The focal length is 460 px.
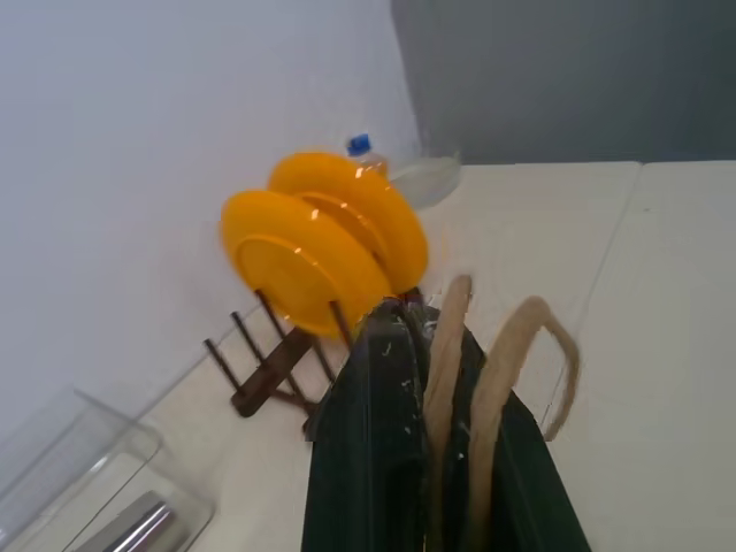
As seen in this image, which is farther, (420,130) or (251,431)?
(420,130)

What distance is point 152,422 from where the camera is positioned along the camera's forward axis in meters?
0.496

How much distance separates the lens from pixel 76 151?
434 mm

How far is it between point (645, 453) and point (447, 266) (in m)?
0.292

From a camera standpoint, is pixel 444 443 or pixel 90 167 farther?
pixel 90 167

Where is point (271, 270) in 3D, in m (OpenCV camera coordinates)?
(-0.084, -0.007, 0.402)

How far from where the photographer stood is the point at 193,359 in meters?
0.545

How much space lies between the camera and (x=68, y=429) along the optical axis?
45.2 cm

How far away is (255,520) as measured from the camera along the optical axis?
36.0 cm

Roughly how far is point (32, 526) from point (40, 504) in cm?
1.9

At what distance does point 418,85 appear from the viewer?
79.3 centimetres

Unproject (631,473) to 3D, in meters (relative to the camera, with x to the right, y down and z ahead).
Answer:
(0.174, 0.128, 0.295)

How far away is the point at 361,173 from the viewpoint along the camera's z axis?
0.389 m

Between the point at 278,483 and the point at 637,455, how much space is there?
0.273 metres

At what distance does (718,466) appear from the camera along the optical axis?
28.2 cm

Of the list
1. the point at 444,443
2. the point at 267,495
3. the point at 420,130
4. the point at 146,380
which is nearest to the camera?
the point at 444,443

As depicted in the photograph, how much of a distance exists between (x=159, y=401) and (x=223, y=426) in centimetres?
11.4

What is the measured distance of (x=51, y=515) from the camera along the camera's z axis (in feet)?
1.406

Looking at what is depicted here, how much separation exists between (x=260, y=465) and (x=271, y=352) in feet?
0.402

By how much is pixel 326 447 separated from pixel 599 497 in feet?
0.983

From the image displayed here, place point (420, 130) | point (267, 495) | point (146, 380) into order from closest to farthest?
point (267, 495) < point (146, 380) < point (420, 130)

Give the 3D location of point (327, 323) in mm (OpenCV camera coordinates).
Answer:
(-38, 42, 429)
